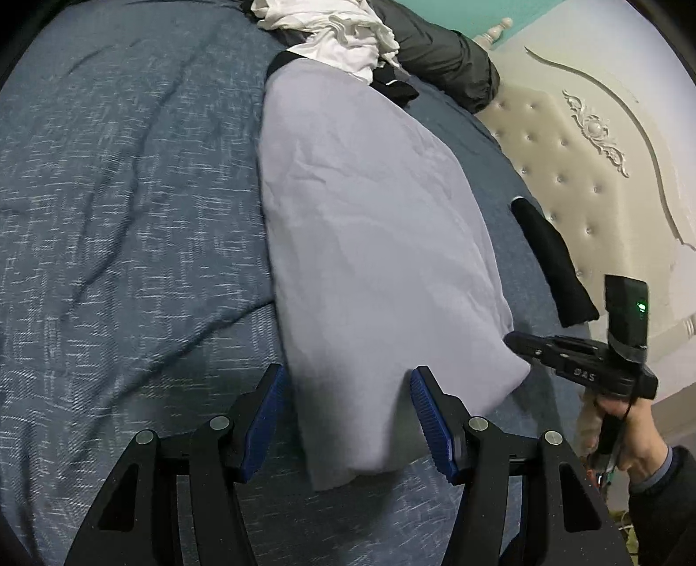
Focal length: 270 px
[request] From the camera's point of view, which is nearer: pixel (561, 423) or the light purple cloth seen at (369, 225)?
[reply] The light purple cloth seen at (369, 225).
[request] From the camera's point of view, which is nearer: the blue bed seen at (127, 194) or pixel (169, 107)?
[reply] The blue bed seen at (127, 194).
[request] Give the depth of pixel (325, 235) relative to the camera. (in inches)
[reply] 5.8 in.
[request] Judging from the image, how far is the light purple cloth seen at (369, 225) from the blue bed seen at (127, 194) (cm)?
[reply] 15.2 cm.
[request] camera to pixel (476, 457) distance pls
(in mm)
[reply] 58 mm.
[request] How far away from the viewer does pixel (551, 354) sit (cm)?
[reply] 19.1 cm.
